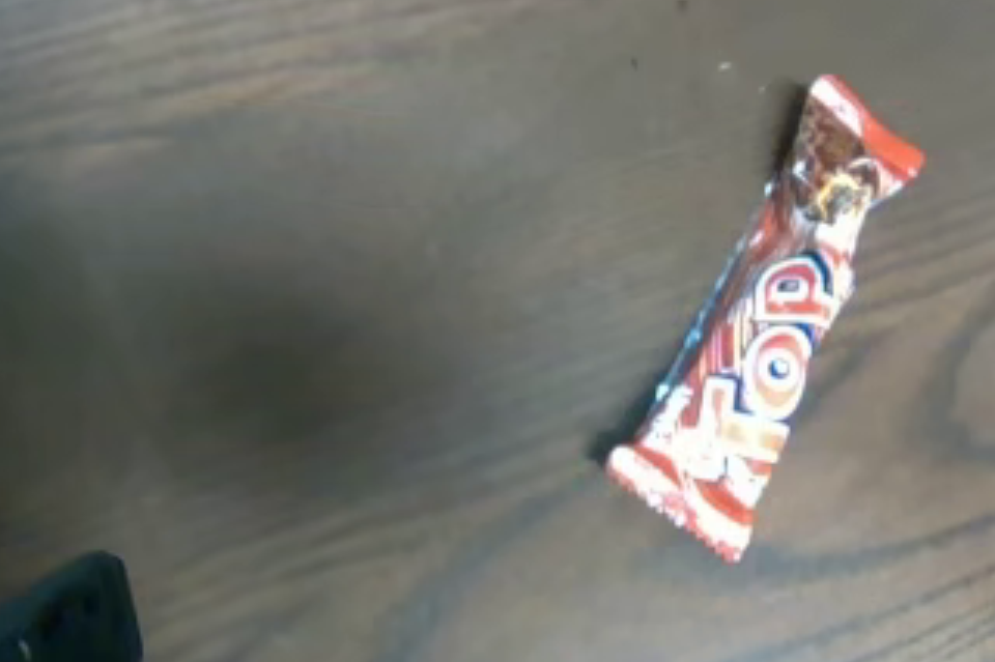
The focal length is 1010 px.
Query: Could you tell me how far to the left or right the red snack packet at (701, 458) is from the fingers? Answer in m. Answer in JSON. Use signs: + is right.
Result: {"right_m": 0.041}
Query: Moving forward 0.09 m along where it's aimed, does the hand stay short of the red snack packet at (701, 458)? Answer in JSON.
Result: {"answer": true}
